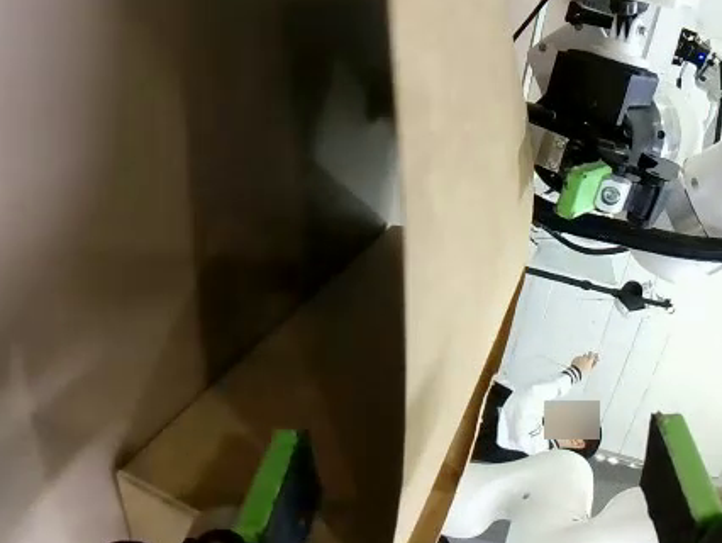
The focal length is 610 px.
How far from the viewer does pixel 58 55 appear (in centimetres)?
10.7

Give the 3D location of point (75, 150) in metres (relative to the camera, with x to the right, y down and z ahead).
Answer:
(-0.062, -0.025, 0.122)

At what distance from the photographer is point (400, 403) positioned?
213 mm

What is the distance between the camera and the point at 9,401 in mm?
121

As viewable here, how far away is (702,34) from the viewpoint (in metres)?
2.433

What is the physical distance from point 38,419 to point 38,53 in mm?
83

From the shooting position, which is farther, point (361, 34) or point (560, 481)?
point (560, 481)

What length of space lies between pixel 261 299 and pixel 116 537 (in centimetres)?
10.4

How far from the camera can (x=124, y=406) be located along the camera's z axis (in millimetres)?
166

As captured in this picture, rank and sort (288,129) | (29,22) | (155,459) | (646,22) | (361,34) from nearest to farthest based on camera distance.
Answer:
(29,22) < (155,459) < (288,129) < (361,34) < (646,22)

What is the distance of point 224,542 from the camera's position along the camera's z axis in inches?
3.98

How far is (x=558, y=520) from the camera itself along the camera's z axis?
744 millimetres

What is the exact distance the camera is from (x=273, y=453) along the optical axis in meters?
0.130

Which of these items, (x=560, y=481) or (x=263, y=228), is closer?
(x=263, y=228)

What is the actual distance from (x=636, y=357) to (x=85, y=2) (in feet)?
12.113

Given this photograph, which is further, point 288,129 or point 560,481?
point 560,481

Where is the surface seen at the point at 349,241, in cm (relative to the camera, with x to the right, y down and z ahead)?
(-0.6, -1.5, 31.5)

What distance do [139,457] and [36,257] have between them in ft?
0.269

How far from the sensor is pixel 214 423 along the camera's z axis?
196 millimetres

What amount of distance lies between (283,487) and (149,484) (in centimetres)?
6.8

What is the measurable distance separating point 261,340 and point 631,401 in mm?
3738

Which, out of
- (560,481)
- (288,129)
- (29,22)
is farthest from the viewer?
(560,481)

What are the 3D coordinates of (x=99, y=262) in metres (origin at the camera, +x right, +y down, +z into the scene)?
(-0.064, -0.002, 0.141)
